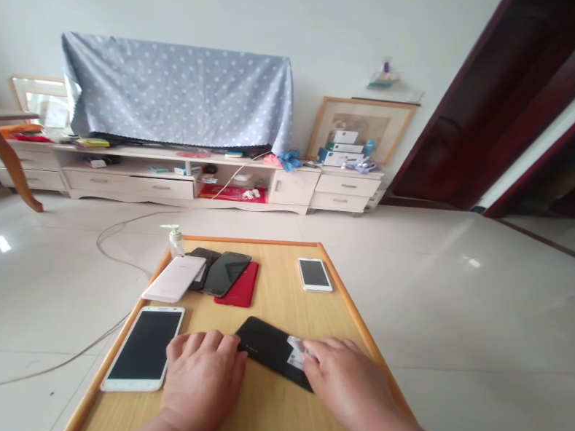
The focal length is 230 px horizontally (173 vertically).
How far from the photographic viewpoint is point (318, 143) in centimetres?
199.0

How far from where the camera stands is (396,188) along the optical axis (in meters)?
2.477

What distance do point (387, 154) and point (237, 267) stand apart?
210.1cm

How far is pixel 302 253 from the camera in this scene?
66.2 centimetres

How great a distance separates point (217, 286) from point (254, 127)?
4.971 ft

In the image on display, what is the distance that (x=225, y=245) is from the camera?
63.0 cm

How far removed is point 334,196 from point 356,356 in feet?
5.532

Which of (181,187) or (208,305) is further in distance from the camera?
(181,187)

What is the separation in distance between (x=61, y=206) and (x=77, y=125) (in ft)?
2.988

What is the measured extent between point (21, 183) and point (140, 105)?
3.392ft

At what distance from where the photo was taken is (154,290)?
0.417m

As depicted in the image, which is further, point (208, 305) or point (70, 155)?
point (70, 155)

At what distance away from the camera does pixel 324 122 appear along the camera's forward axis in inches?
76.20

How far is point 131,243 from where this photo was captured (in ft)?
5.360

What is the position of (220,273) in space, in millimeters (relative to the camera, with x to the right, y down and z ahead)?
(-153, 176, 505)

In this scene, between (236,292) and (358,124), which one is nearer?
(236,292)

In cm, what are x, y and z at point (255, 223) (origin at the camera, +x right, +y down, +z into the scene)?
(-28.9, 8.8, 200.0)

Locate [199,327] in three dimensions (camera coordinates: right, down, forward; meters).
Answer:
(-0.156, 0.261, 0.384)

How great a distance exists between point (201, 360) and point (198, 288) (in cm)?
19.6

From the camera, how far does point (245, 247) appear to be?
0.634m

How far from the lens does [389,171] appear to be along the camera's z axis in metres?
2.296
